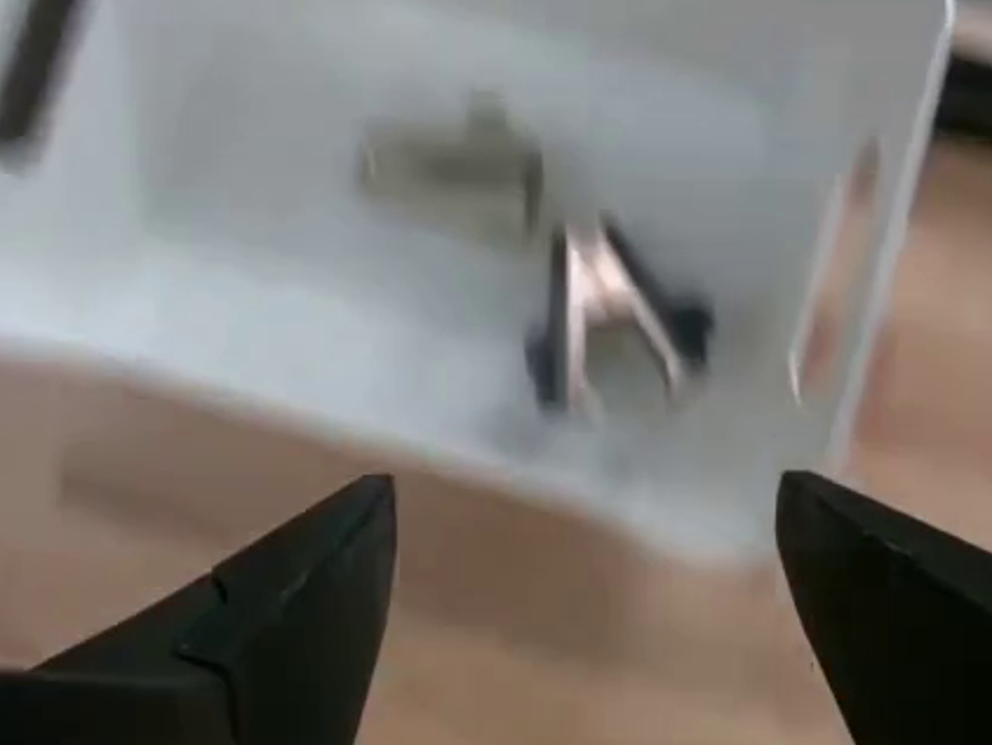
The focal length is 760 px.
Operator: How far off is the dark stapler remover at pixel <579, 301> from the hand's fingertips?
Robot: About 4.2 in.
